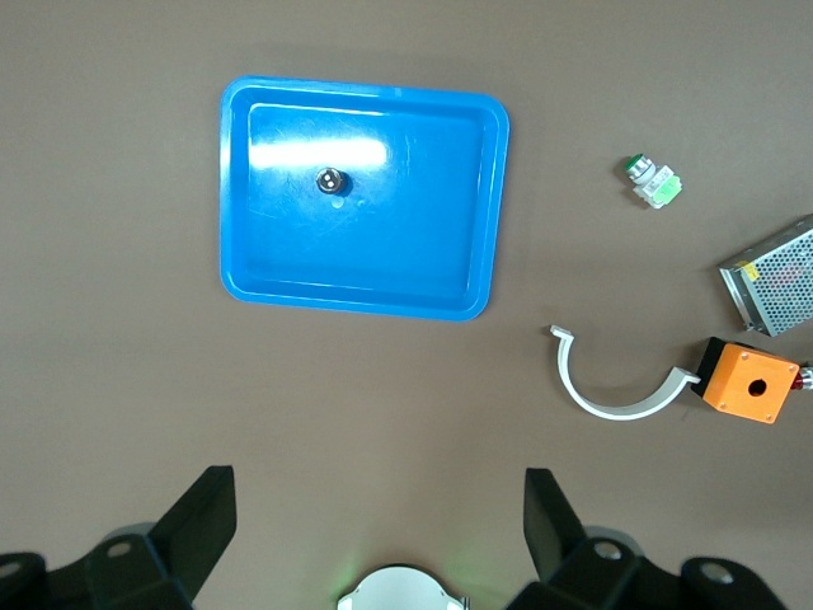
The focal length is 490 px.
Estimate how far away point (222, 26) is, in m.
0.57
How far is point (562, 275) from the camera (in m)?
0.62
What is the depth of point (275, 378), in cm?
66.4
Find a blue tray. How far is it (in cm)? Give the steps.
Position in the image: (399, 244)
Edge pixels: (222, 185), (499, 210)
Size in pixels = sqrt((499 - 222)^2 + (210 - 185)^2) = 278 px
Physical size ≈ 33.0 cm
Depth = focal length * physical size / size in pixels = 490 * 33.0 / 278 = 58.2 cm
